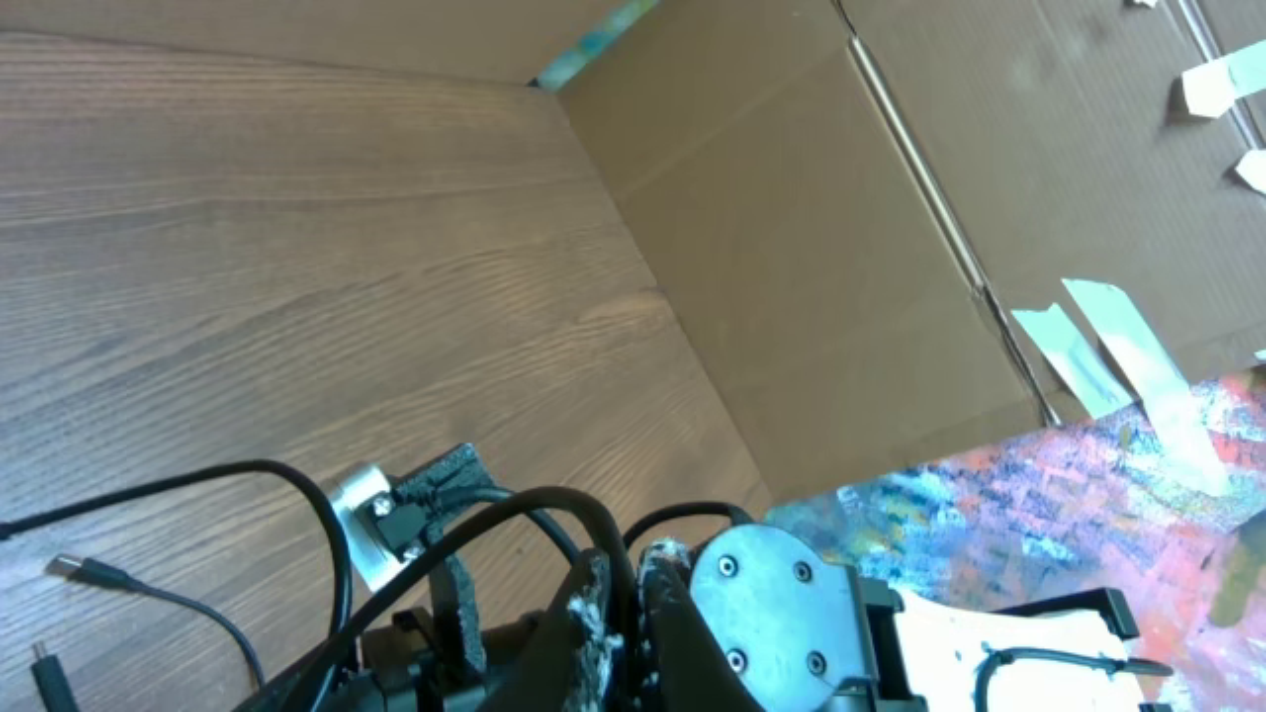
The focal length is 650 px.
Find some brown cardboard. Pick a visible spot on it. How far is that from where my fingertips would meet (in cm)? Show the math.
Where the fingertips would meet: pixel (628, 584), depth ≈ 9.5 cm
Brown cardboard: pixel (726, 119), depth ≈ 98.0 cm
Ahead = object depth − fingertip depth = 98.0 − 9.5 = 88.5 cm
Right of the fingertips ≈ 14.1 cm
Down from the fingertips ≈ -39.6 cm
Straight-line distance = √(ahead² + right² + down²) = √(88.5² + 14.1² + (-39.6)²) = 98.0 cm
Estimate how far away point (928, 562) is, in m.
1.05
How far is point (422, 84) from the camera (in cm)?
83.4
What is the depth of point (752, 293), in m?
1.04
